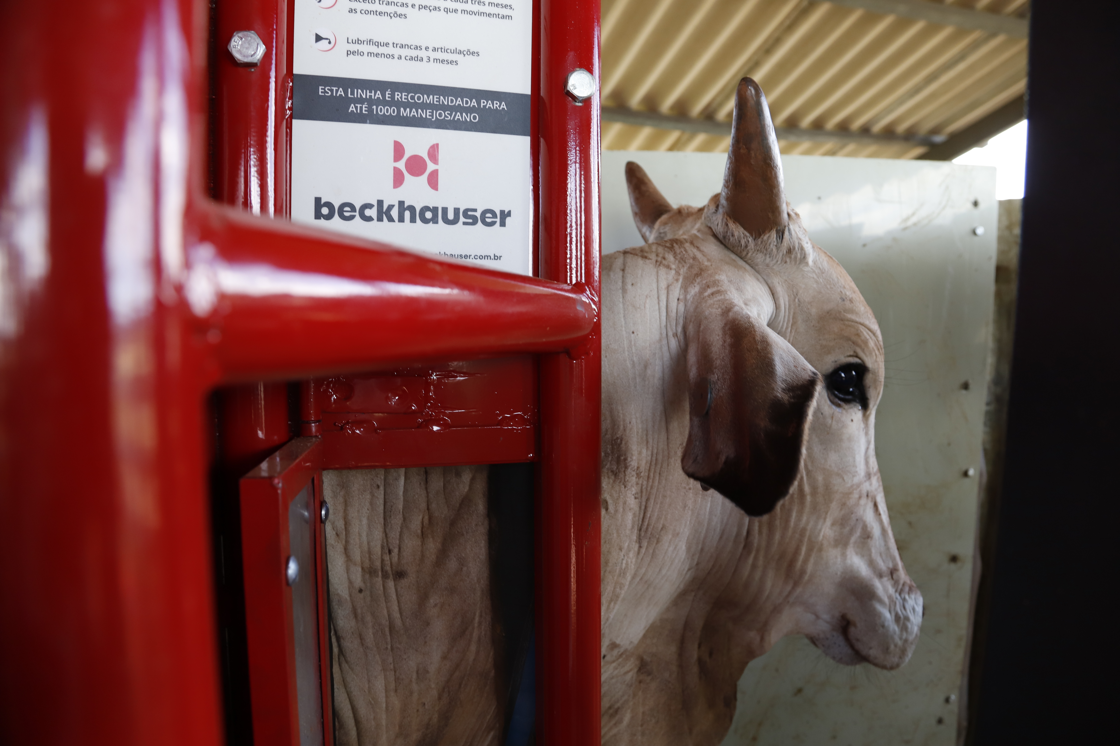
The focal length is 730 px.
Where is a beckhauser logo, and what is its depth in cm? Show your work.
Location: (411, 213)
Edge pixels: (315, 208), (510, 217)
Apparent span = sqrt((510 - 315)^2 + (217 - 208)^2) = 195 px
Physical span ≈ 12.5 cm
Depth = focal length * physical span / apparent span = 730 * 12.5 / 195 = 46.8 cm
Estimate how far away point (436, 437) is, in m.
0.47
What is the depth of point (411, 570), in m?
0.51
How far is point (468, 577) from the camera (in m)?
0.52
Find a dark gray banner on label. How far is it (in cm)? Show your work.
Location: (409, 104)
Edge pixels: (292, 95), (528, 115)
Apparent span = sqrt((528 - 292)^2 + (115 - 95)^2) = 237 px
Physical span ≈ 15.0 cm
Depth = focal length * physical span / apparent span = 730 * 15.0 / 237 = 46.2 cm
